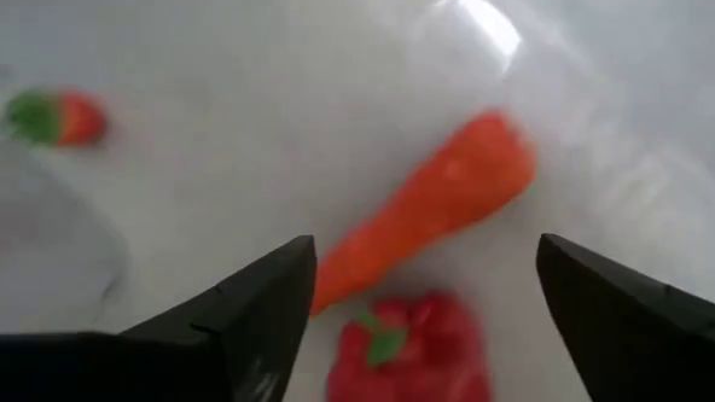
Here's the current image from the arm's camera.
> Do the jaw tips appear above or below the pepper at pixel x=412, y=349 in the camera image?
Above
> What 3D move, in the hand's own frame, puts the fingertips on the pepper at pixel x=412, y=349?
0.001 m left, 0.060 m down, 0.027 m forward
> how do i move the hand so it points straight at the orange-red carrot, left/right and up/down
0.025 m right, 0.004 m up
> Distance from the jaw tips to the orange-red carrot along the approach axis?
Roughly 0.055 m
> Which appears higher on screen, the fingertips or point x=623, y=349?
The fingertips
